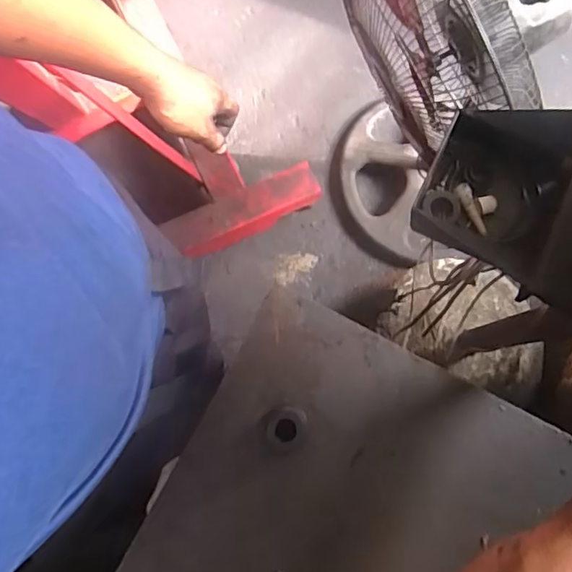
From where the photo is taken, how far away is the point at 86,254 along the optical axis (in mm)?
373

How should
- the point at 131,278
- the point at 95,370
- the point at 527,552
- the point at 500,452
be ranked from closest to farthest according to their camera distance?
the point at 527,552, the point at 95,370, the point at 131,278, the point at 500,452

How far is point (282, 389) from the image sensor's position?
0.65m

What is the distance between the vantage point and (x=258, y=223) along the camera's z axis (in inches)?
52.00

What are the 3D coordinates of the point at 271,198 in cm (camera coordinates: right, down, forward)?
(-2.8, -20.2, 129.1)

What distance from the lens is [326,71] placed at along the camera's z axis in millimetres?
1545

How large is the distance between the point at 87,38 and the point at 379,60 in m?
0.40

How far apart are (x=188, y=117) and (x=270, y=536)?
44.4 centimetres

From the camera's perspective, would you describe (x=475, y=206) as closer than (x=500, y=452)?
Yes

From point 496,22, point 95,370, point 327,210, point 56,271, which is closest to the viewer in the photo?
point 56,271

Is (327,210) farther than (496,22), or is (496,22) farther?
(327,210)

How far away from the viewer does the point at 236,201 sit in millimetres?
1292

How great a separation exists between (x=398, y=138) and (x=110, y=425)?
129.7 cm

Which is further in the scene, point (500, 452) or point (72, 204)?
point (500, 452)

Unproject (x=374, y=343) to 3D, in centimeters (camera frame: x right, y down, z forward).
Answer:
(10.0, 6.2, 63.2)

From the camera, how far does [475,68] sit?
2.468ft

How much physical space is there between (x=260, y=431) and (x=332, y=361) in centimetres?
10.6

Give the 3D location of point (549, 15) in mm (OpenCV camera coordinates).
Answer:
(352, -361, 683)

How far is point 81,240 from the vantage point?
0.37 meters

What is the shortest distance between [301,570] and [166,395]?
0.23 metres

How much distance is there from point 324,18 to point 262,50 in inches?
8.45

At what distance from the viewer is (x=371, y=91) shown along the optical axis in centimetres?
151.4

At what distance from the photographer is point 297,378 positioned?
2.108 ft
